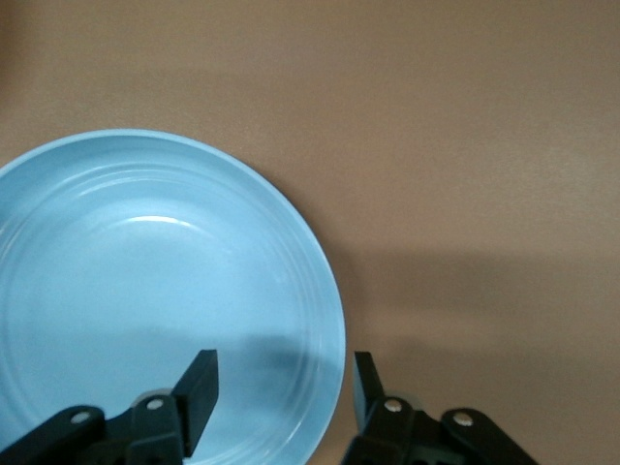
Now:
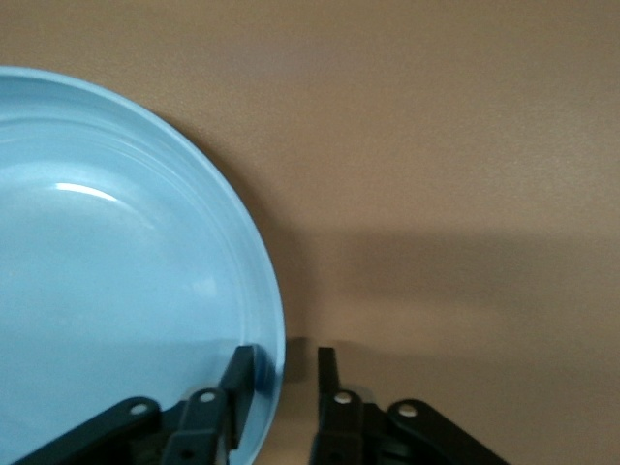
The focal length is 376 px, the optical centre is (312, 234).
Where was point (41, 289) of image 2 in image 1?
[145, 304]
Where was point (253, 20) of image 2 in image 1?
[318, 87]
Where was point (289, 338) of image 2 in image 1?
[348, 344]
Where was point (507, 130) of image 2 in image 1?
[522, 171]
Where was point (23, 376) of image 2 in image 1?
[128, 376]
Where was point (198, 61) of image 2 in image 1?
[274, 119]
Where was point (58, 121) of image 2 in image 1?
[169, 170]
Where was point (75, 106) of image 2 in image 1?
[185, 158]
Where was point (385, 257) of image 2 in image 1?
[425, 275]
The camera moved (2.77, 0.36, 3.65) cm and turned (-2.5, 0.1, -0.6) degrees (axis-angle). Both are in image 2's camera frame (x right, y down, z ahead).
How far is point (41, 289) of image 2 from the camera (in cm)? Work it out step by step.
In image 1: (145, 304)
Lens distortion: small
Corrected for the turn = (145, 304) rotated by (2.5, -0.1, 0.6) degrees = (145, 285)
Parallax in x = 145 - 41 = 104 px
Pixels from centre = 145 - 312 = -167 px
Depth = (focal length × move right - pixels from centre × move ahead) / parallax = (376 × 2.77 - (-167) × 3.65) / 104 = (1041.52 - (-609.55)) / 104 = 1651.07 / 104 = 15.9 cm
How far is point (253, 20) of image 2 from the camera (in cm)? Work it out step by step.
In image 1: (318, 87)
Lens distortion: small
Corrected for the turn = (318, 87) rotated by (2.5, -0.1, 0.6) degrees = (319, 68)
Parallax in x = 319 - 253 = 66 px
Pixels from centre = 319 - 312 = 7 px
Depth = (focal length × move right - pixels from centre × move ahead) / parallax = (376 × 2.77 - 7 × 3.65) / 66 = (1041.52 - 25.55) / 66 = 1015.97 / 66 = 15.4 cm
